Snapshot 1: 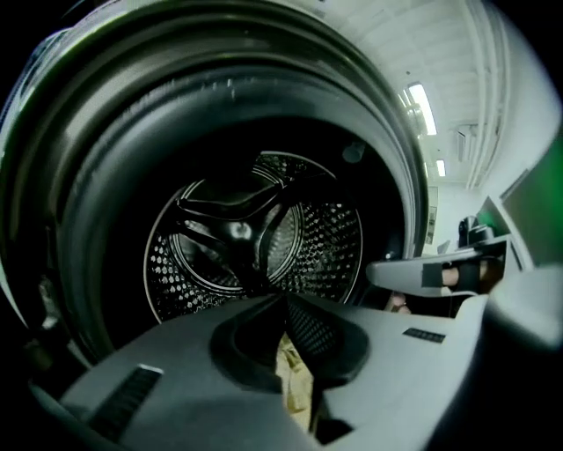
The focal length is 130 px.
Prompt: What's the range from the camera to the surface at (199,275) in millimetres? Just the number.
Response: 416

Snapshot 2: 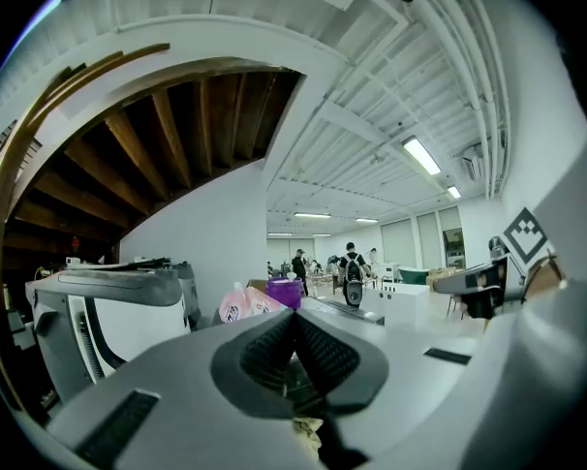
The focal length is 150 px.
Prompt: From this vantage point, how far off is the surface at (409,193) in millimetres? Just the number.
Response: 3135

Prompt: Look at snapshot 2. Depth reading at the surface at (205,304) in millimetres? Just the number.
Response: 1349

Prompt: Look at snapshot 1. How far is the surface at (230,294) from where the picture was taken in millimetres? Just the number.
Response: 450

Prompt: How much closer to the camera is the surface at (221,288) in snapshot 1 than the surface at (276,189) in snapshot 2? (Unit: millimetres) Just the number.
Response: 2438

